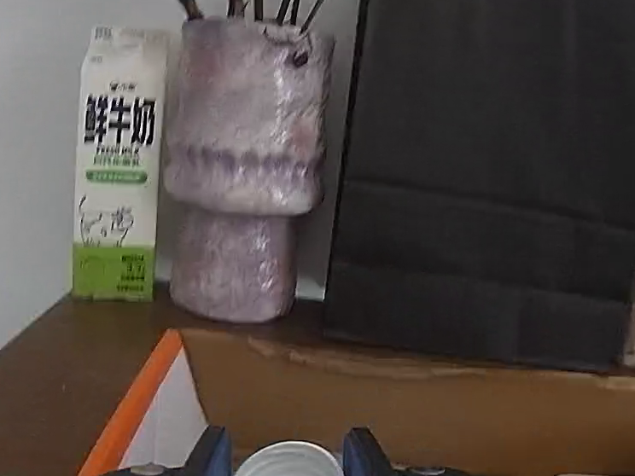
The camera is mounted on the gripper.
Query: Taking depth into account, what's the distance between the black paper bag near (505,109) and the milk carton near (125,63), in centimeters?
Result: 31.0
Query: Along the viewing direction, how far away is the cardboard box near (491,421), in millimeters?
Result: 321
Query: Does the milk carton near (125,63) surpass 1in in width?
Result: Yes.
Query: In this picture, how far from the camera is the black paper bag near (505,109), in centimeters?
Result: 46.8
